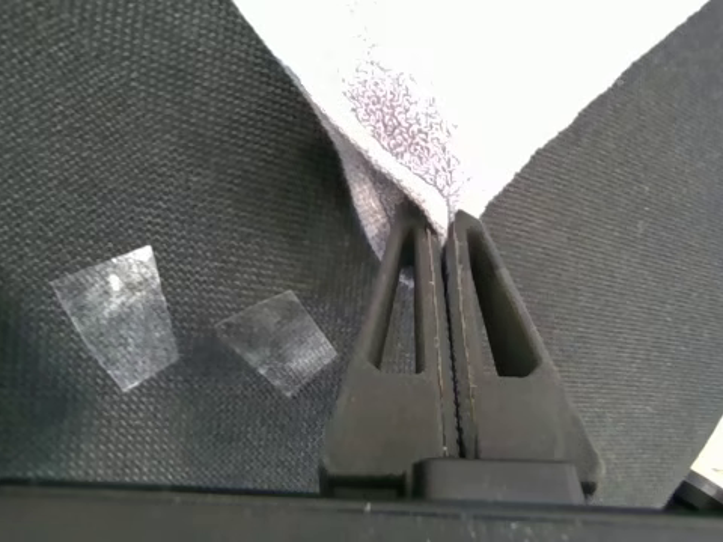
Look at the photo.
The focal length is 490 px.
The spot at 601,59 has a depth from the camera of 0.164 meters.
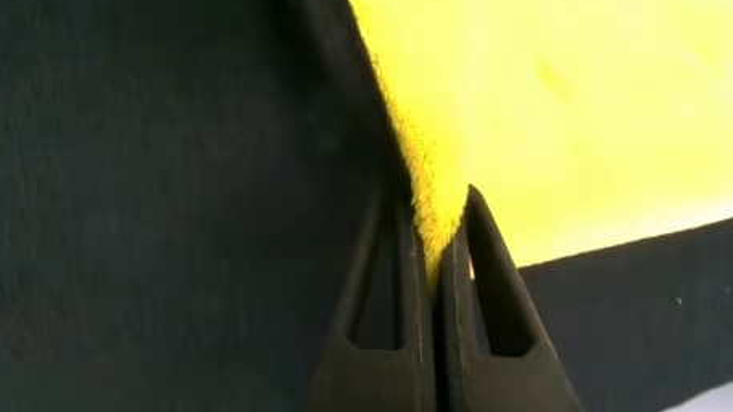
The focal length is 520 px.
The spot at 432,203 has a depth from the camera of 0.115 meters.
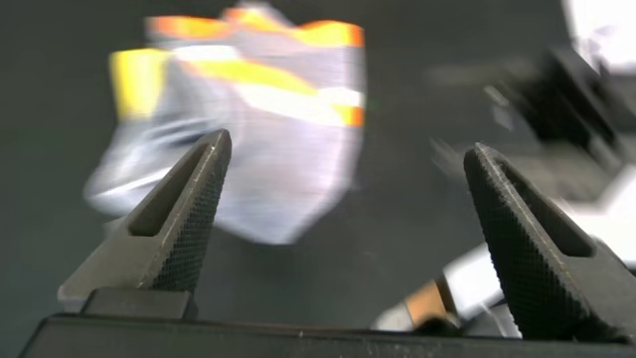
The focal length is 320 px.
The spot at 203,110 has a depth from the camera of 0.291 meters.
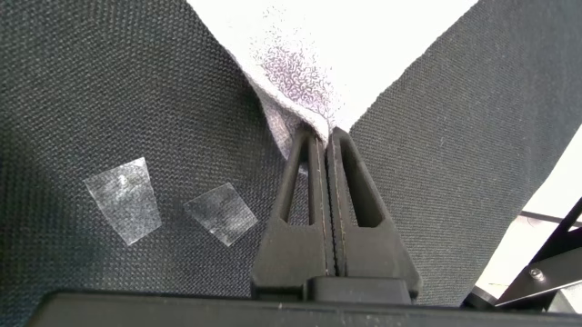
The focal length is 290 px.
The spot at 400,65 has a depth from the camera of 0.167 meters.
